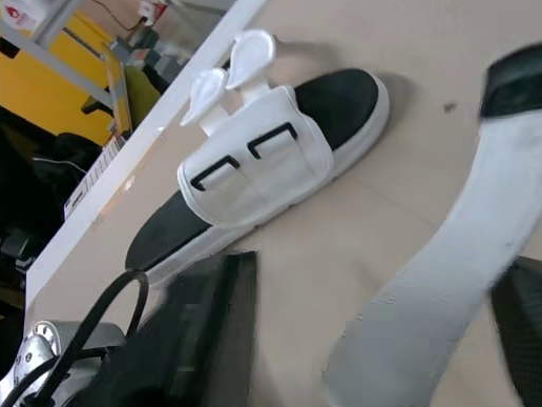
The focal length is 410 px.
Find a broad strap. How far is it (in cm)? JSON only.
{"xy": [267, 154], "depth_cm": 26.3}
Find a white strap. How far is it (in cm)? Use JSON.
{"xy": [388, 362], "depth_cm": 7.6}
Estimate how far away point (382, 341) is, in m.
0.08
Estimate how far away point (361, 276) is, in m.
0.24
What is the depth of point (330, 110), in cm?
28.8
